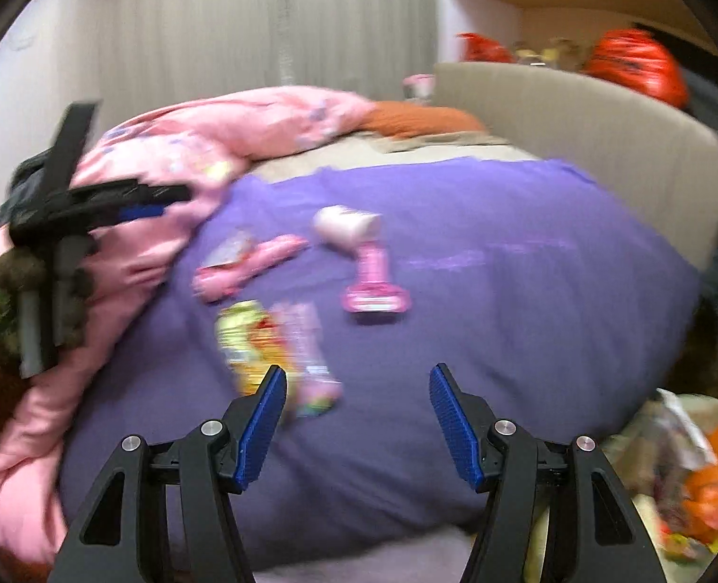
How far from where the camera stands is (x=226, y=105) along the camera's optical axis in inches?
21.90

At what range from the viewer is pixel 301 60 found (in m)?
1.50

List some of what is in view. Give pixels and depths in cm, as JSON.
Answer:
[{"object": "wrapper", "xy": [248, 344], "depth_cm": 20.5}]

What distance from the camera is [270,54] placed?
4.626 feet

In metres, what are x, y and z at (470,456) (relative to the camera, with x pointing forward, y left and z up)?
(0.065, -0.030, -0.044)

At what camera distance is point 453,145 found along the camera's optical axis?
78.1 cm

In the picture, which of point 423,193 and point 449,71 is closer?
point 423,193

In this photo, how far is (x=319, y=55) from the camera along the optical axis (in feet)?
4.97

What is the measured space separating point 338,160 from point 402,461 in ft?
2.21

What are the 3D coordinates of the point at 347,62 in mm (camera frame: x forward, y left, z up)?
(1609, 81, 1632)

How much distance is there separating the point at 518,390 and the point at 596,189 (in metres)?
0.71

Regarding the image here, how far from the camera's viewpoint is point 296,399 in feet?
0.63

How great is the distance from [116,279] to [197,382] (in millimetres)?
147

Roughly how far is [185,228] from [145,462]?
1.323 feet

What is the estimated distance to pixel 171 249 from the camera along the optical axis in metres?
0.32

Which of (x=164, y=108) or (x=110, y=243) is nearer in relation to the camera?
(x=110, y=243)

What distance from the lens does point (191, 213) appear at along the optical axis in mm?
385

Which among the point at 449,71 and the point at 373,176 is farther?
the point at 449,71
